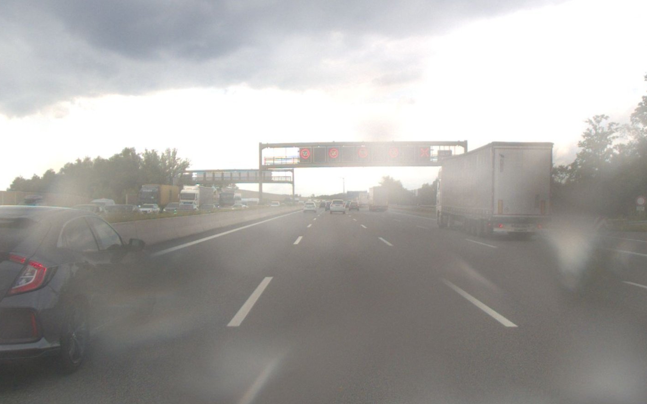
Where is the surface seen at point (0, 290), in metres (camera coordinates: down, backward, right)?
(0.55, -4.93, -2.12)

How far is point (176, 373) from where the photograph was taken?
671 centimetres

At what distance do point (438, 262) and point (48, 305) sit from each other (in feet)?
47.6

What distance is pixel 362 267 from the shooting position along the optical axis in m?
17.7

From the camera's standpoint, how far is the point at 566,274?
1626 cm

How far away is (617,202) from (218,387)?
6775cm

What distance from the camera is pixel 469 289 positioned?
13210 millimetres

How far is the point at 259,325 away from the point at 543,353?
343 cm

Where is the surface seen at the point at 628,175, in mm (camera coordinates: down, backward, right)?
(-2307, -67996, 28180)

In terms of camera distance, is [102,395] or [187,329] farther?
[187,329]

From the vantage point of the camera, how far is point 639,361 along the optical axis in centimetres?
726

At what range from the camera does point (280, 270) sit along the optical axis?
1678 cm

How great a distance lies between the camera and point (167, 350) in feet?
25.5

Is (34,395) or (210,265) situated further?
(210,265)

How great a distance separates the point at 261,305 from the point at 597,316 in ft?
15.8

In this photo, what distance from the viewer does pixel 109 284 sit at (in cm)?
740

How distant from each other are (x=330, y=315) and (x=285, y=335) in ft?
4.83

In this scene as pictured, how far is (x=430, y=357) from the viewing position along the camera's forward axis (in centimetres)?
738

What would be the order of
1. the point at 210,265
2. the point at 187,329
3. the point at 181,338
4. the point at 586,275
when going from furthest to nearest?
the point at 210,265 → the point at 586,275 → the point at 187,329 → the point at 181,338

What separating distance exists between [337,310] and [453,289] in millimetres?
3497

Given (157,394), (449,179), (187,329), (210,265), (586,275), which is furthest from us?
(449,179)

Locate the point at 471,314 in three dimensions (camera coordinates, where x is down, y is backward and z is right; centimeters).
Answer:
(150, -1031, 207)
